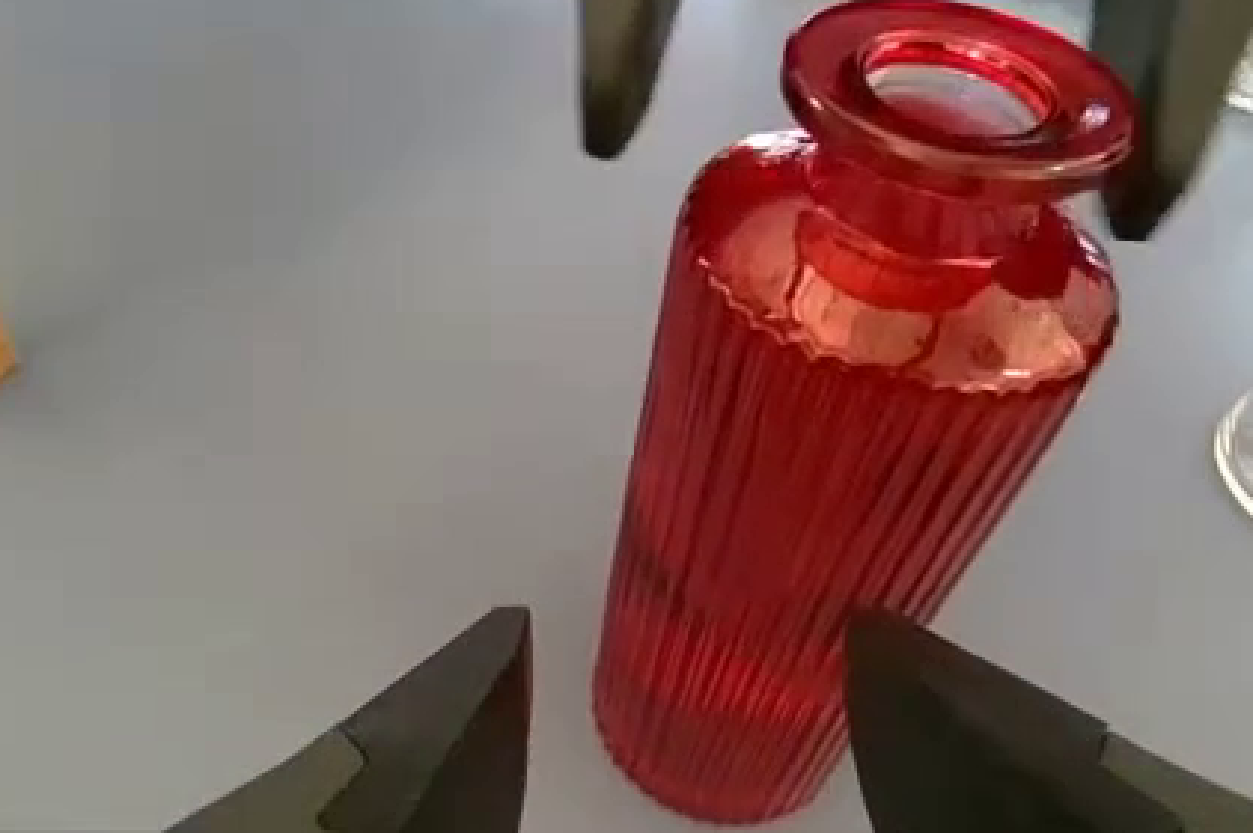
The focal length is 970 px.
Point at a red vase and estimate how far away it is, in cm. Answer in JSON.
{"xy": [888, 313], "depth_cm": 9.7}
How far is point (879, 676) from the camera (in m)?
0.094
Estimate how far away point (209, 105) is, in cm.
31.9
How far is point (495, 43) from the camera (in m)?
0.366
